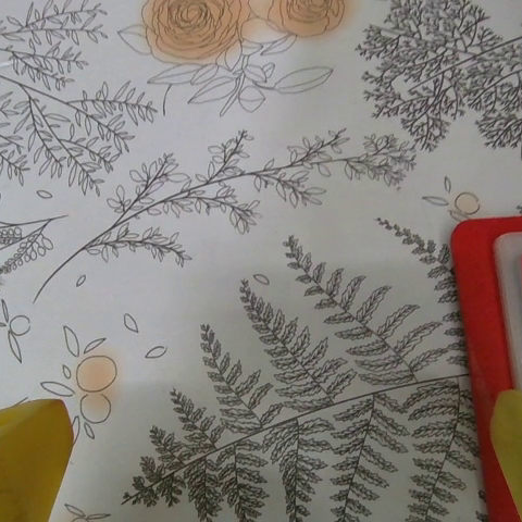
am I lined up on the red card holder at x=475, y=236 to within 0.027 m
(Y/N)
N.
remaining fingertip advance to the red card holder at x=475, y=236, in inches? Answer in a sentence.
The forward offset of the red card holder at x=475, y=236 from the gripper's fingertips along the tool axis is 1.7 in.
